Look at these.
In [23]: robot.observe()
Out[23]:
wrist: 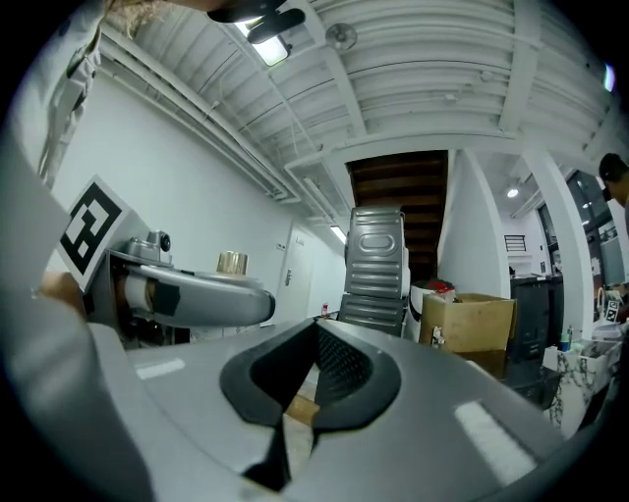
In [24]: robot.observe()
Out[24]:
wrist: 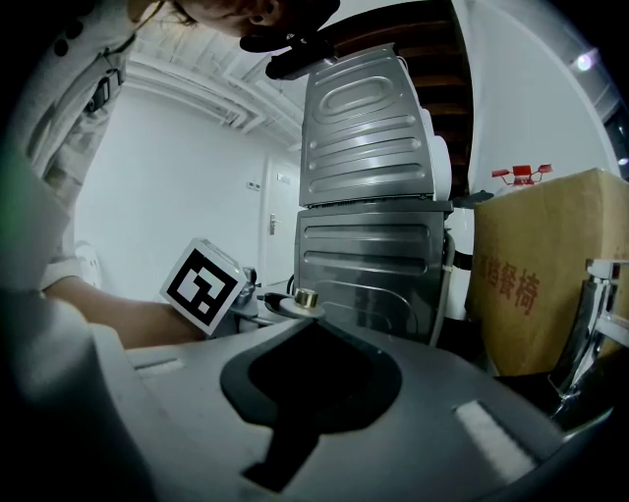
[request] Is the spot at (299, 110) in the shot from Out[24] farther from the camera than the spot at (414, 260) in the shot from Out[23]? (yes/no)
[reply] No
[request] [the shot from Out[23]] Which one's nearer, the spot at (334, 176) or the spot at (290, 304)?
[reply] spot at (334, 176)
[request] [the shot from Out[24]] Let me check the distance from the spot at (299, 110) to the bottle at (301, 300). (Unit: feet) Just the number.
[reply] 6.7
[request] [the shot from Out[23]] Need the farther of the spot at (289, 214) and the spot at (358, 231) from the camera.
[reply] spot at (289, 214)
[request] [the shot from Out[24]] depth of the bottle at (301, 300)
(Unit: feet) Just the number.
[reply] 0.6
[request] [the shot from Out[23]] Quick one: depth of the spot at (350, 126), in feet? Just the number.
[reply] 4.4
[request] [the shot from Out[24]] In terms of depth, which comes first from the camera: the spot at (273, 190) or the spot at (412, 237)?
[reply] spot at (412, 237)
